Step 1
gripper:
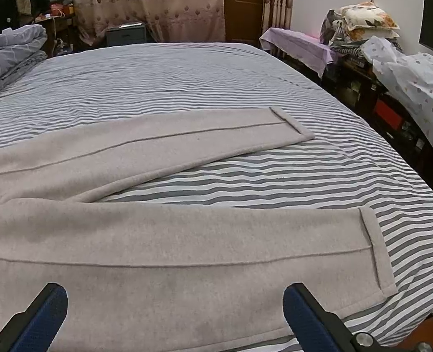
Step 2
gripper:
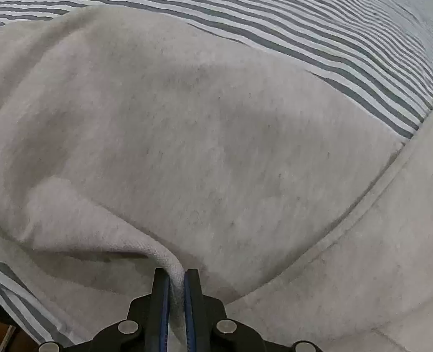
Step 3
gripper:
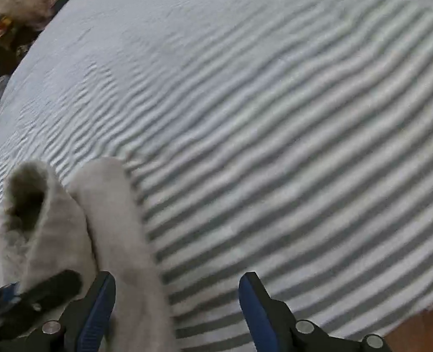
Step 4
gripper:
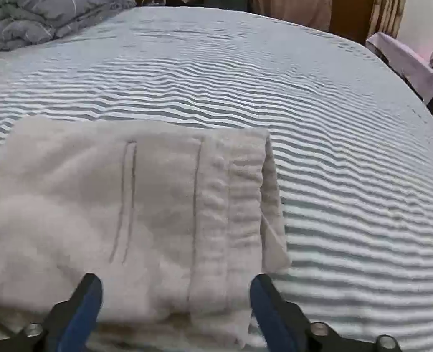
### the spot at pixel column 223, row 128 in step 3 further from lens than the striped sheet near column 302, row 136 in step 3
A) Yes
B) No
A)

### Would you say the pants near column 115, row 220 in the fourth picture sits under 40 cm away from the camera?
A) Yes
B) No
A)

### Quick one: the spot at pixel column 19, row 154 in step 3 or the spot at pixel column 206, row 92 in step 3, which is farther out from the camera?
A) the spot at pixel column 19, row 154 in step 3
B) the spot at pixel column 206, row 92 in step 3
A)

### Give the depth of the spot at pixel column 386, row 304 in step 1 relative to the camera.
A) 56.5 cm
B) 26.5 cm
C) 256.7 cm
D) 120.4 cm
B)

